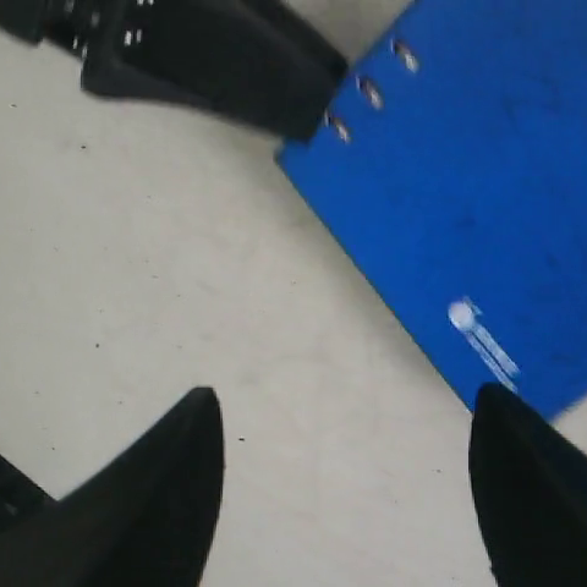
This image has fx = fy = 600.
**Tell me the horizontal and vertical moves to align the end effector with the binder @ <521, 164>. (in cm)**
5.3 right; 3.9 up

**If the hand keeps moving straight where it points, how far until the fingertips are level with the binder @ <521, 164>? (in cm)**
8.0

